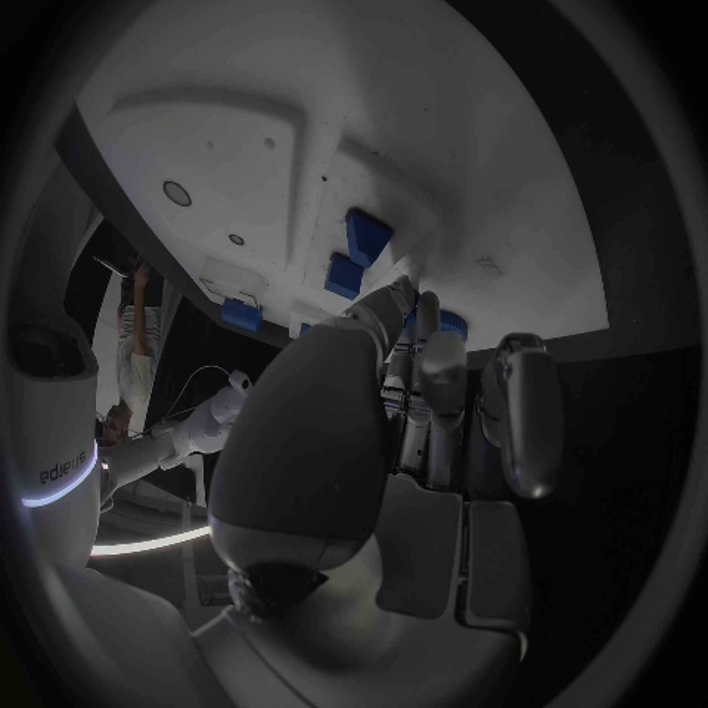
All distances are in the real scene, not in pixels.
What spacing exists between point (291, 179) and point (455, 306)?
140 millimetres

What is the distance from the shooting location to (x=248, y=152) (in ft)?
0.205

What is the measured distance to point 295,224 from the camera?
116 millimetres

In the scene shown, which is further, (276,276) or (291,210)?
(276,276)

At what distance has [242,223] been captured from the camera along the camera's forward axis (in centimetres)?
10.8

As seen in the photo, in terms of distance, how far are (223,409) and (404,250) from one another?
48.3 centimetres

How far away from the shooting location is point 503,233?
0.078 meters

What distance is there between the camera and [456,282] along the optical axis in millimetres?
127

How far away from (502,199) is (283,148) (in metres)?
0.093

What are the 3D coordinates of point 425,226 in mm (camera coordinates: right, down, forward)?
(32, -48, 83)

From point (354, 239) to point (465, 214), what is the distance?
0.054 meters

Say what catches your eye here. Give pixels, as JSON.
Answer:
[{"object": "board", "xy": [487, 148]}]

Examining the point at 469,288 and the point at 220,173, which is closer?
the point at 220,173

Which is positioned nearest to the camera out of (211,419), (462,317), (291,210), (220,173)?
(220,173)

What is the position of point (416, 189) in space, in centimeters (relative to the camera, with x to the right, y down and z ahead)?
(2.5, -5.7, 7.3)

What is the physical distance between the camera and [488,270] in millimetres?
105

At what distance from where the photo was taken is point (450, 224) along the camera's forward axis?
0.288ft

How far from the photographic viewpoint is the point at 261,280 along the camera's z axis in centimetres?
20.2
